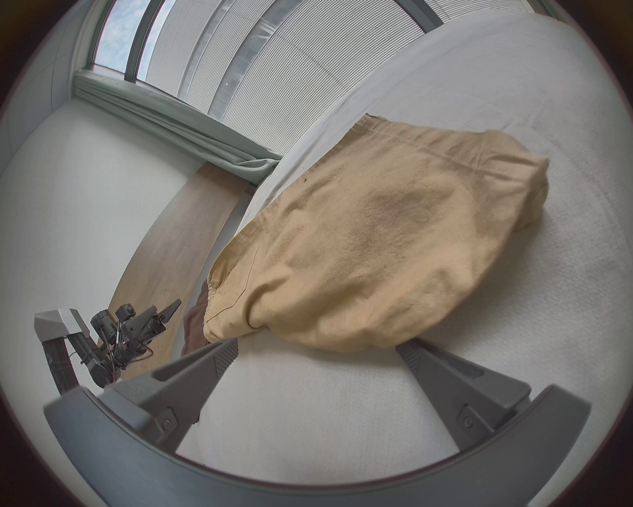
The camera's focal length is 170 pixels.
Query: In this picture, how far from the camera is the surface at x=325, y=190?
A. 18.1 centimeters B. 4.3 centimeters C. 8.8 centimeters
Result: A
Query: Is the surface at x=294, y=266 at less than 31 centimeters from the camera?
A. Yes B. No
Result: A
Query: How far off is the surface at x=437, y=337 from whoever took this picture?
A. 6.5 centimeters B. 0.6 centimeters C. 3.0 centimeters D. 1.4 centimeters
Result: A
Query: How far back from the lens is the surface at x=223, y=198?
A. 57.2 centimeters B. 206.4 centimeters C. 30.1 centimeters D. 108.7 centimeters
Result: D
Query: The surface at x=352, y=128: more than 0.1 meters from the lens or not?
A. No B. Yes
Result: B
